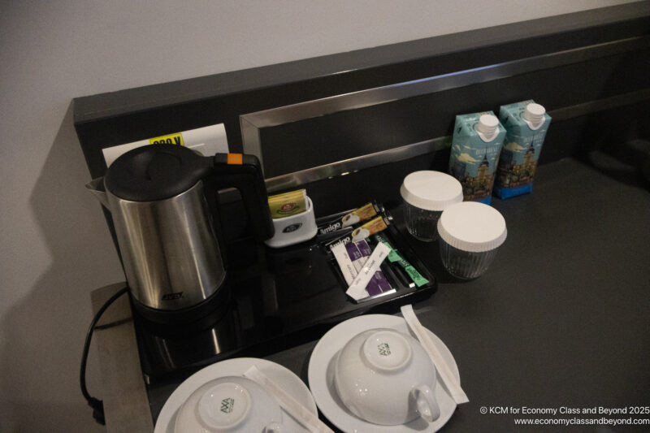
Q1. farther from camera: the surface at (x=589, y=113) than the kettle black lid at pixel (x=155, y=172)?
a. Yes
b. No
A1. a

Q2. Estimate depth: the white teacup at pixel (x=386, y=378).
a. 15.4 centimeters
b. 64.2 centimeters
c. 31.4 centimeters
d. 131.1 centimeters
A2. b

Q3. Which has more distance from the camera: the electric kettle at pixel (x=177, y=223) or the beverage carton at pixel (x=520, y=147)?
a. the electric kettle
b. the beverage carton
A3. b

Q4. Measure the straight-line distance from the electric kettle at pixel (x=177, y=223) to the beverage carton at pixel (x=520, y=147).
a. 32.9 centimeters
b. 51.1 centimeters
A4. b

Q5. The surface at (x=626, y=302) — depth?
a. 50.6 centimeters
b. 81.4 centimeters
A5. b

